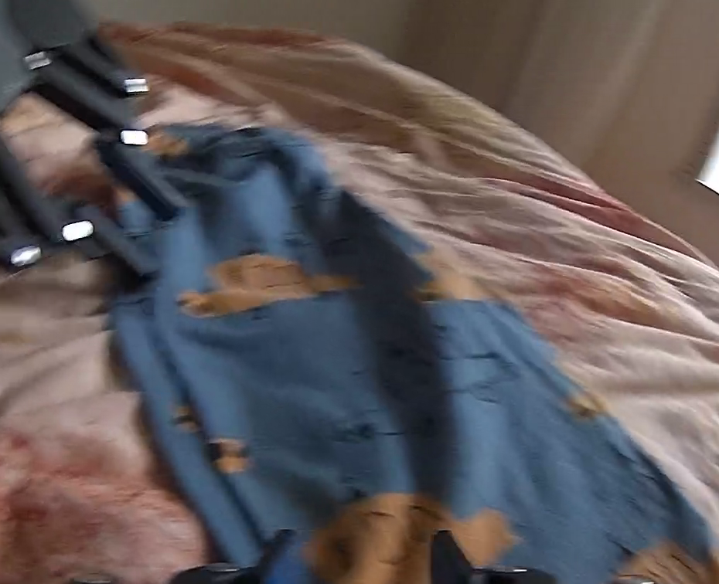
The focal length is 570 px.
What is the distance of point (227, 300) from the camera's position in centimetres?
28.0

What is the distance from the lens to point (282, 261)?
32.7 centimetres

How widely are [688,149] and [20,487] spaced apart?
1912 millimetres

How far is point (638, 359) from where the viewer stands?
13.41 inches

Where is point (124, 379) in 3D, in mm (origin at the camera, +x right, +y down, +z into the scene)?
(-93, 32, 214)

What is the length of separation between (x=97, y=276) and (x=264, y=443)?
0.419 ft

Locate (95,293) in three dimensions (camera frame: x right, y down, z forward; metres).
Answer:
(-0.124, -0.003, 0.255)

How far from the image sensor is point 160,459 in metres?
0.189

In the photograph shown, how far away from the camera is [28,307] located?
9.28 inches

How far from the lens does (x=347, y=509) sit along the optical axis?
7.41 inches

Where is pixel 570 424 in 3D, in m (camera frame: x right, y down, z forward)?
(0.098, 0.059, 0.250)

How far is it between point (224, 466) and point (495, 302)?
7.41 inches

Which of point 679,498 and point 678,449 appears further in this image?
point 678,449

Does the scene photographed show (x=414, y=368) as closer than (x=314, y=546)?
No

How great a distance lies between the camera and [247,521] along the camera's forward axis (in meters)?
0.175

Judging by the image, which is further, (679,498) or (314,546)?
(679,498)

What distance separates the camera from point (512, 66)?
200.0 cm

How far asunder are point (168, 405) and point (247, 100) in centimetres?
51.9

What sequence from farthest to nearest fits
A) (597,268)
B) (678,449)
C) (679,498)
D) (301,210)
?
(597,268)
(301,210)
(678,449)
(679,498)

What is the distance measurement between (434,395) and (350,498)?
0.212 ft

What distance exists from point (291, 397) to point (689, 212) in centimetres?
175.1

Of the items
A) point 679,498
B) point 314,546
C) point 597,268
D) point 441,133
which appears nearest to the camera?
point 314,546

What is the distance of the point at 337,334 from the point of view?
278mm
